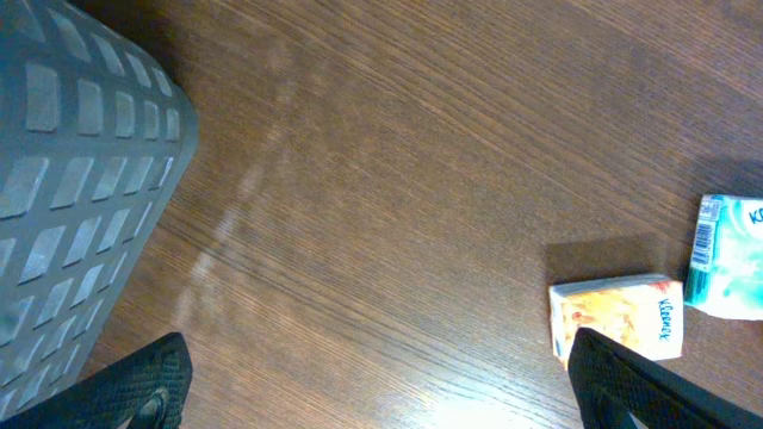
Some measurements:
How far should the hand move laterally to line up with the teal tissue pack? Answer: Just about 21.3 centimeters right.
